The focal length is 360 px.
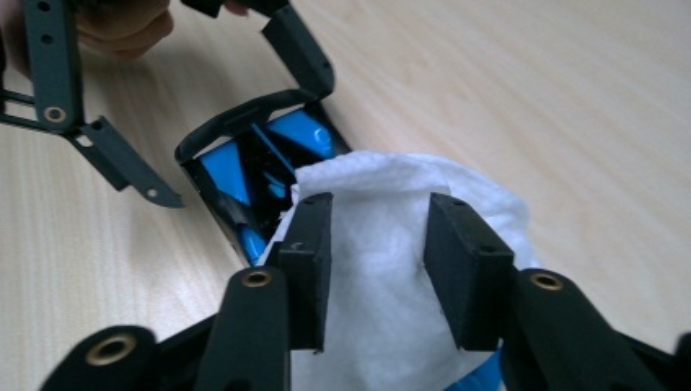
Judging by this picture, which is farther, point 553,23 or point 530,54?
point 553,23

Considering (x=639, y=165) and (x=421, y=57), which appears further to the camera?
(x=421, y=57)

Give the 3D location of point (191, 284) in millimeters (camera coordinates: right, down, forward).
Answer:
(-63, 37, 145)

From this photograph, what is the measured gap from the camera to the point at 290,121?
160 millimetres

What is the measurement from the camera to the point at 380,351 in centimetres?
9.3

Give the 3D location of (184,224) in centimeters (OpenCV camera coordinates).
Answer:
(-7.3, 1.3, 16.1)

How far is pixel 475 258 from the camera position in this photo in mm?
69

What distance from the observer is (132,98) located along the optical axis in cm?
20.8

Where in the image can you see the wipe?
[479,202]

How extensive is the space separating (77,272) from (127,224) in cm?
2.7

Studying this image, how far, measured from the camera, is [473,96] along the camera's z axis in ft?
0.707

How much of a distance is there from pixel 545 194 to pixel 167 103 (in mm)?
213

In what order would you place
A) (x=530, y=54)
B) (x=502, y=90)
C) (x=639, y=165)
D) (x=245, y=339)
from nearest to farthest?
(x=245, y=339) < (x=639, y=165) < (x=502, y=90) < (x=530, y=54)

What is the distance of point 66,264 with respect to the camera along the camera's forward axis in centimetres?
14.9

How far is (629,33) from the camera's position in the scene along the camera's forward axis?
25.9cm

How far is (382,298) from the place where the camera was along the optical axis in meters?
0.097

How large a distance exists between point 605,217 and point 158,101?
246 millimetres

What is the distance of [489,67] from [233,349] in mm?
238
